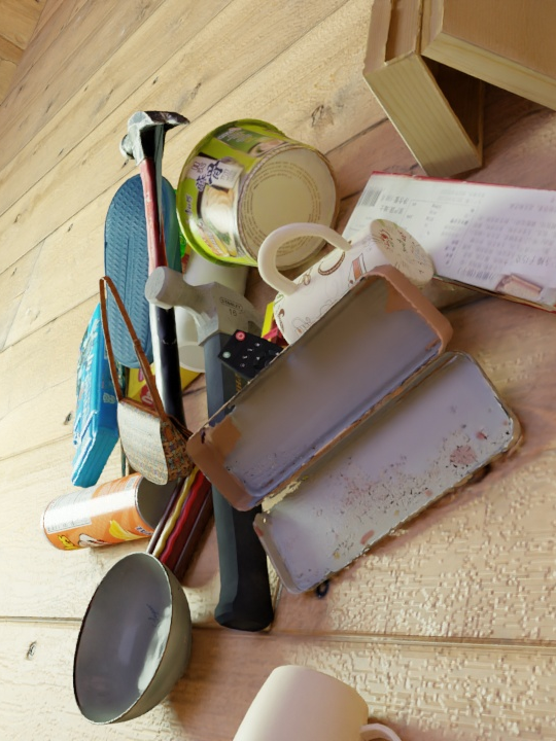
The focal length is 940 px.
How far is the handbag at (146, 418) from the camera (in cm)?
84.1
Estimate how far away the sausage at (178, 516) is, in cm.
86.2
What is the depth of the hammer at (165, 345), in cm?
90.9
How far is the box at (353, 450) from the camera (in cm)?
66.6
